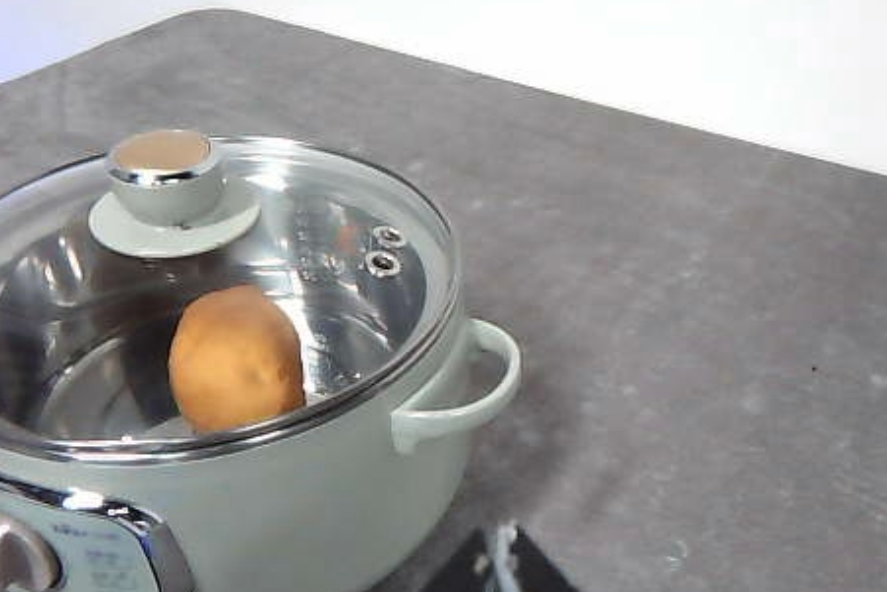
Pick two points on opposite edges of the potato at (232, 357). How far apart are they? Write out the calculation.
Actual span ≈ 6.1 cm
Edge pixels: (169, 372), (299, 342)
Apparent span = √((299 − 169)² + (372 − 342)²) = 133 px
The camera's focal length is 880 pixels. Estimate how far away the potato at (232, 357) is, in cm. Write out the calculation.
Distance = focal length × actual span ÷ apparent span = 880 × 6.1 ÷ 133 = 40.4 cm
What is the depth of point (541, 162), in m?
0.771
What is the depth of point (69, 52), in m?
1.228
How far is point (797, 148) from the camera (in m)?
0.795
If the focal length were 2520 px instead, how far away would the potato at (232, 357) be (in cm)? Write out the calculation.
Distance = focal length × actual span ÷ apparent span = 2520 × 6.1 ÷ 133 = 115.6 cm
